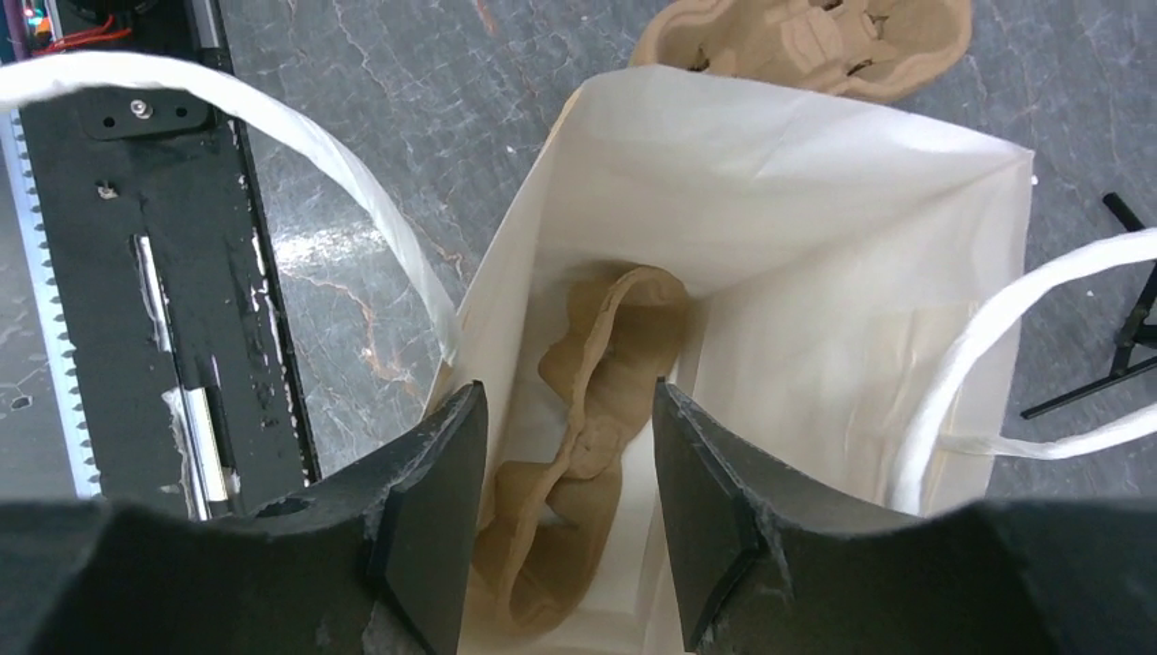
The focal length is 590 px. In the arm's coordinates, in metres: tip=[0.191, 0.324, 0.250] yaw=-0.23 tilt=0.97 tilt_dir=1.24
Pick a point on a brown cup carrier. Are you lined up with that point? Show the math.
Brown cup carrier: at (861, 48)
Going straight down, the gripper lands at: (518, 381)
Offset right in the image ≈ 0.225 m
Offset up in the image ≈ 0.223 m
Image right, in the arm's axes = (cos(yaw), sin(yaw)) = (cos(-0.23), sin(-0.23)) = (0.974, -0.228)
Image up, in the arm's axes = (-sin(yaw), cos(yaw)) = (0.228, 0.974)
Move = offset right * image right + offset up * image up = 0.225 * (0.974, -0.228) + 0.223 * (0.228, 0.974) = (0.270, 0.166) m
Target = tip + move = (0.191, 0.324) + (0.270, 0.166) = (0.461, 0.490) m
Distance to move = sqrt(0.270^2 + 0.166^2) = 0.317 m
Lined up (within 0.02 m)? 0.317 >= 0.02, so no
